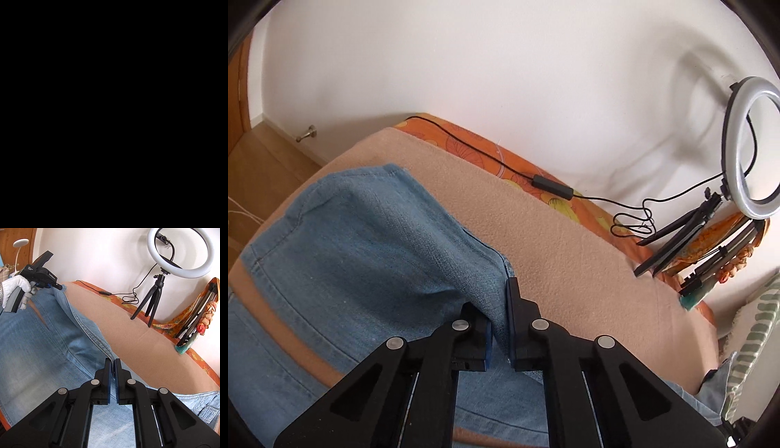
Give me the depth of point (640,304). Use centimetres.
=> 27.3 centimeters.
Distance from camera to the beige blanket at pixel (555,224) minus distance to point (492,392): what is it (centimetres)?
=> 18.0 centimeters.
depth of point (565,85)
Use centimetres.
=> 26.8 centimeters.
